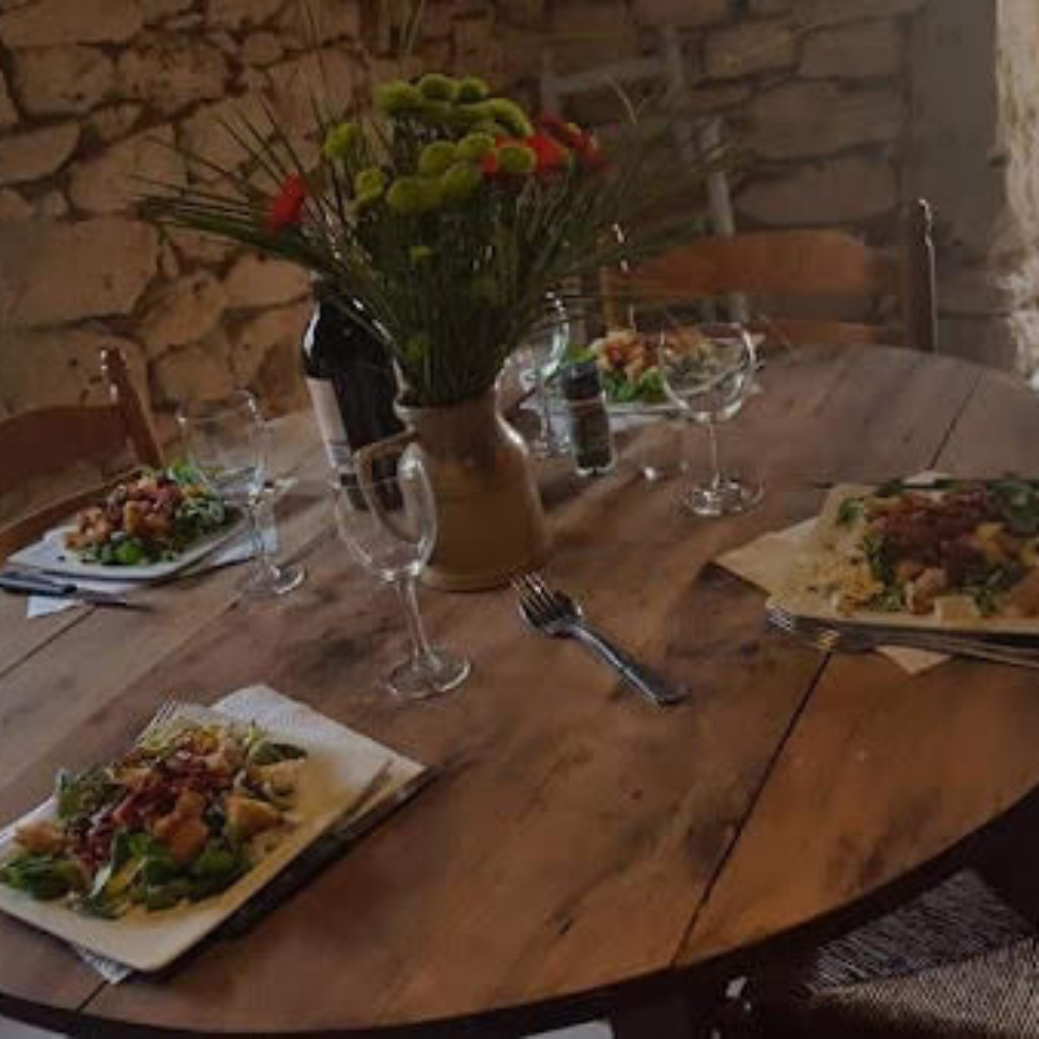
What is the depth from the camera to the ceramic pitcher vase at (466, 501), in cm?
118.4
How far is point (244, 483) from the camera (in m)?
1.279
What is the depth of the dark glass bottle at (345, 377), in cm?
133.0
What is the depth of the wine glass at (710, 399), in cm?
128.0
